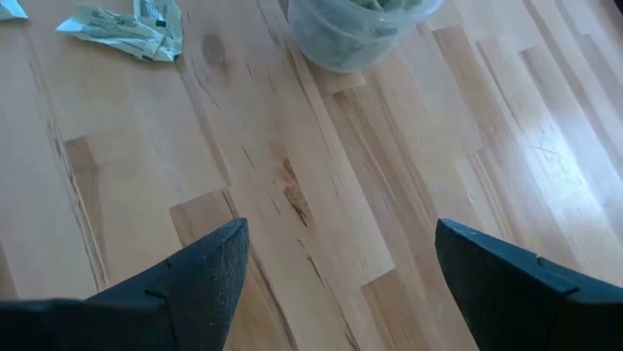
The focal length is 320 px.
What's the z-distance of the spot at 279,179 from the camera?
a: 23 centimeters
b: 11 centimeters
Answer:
a
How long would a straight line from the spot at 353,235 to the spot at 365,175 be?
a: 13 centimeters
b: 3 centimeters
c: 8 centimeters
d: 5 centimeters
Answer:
d
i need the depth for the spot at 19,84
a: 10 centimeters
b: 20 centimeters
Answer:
b
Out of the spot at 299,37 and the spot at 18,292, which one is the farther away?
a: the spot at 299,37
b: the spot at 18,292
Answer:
a
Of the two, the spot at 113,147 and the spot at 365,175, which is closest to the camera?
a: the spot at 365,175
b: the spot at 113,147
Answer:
b
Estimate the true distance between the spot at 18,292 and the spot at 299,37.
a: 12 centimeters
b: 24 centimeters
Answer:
b
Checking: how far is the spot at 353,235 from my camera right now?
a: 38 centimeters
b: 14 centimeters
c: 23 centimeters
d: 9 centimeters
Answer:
c
